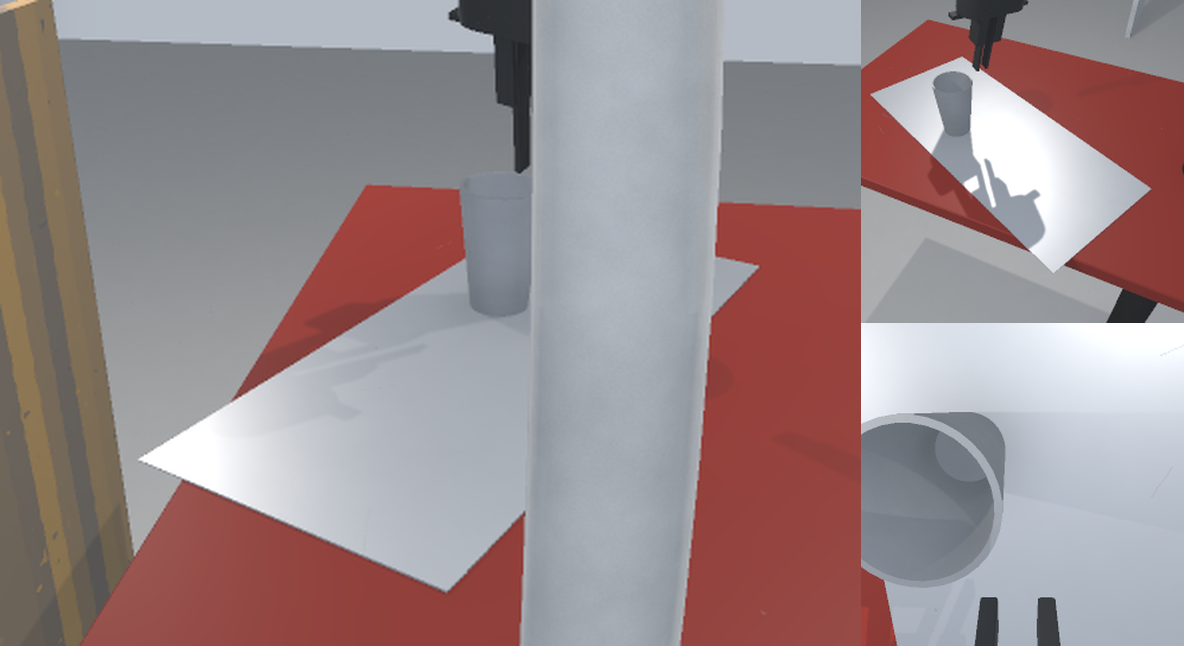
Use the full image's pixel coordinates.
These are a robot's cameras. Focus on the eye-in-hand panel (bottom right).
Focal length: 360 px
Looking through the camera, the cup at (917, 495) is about 7.6 in away.
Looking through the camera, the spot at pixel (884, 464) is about 6.6 in away.
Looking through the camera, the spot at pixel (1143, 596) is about 10.1 in away.
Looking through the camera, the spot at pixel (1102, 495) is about 9.3 in away.
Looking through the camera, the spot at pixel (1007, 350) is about 8.3 in away.
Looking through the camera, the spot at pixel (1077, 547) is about 9.7 in away.
